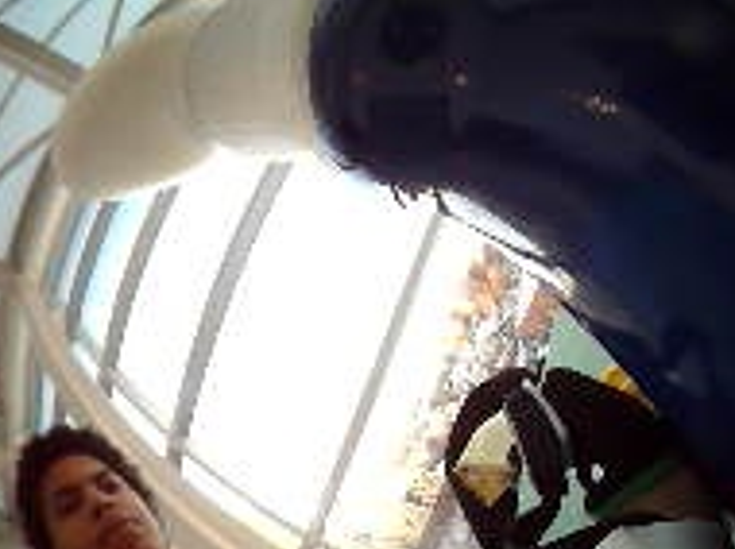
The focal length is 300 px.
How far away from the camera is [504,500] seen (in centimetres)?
58.0

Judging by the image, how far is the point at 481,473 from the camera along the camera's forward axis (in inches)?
25.27

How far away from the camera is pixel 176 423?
72.01 inches

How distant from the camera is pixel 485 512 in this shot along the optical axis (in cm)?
58.4

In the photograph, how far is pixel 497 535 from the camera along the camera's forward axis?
20.58 inches

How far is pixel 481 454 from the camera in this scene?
675 mm

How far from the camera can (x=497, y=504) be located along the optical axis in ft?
1.91
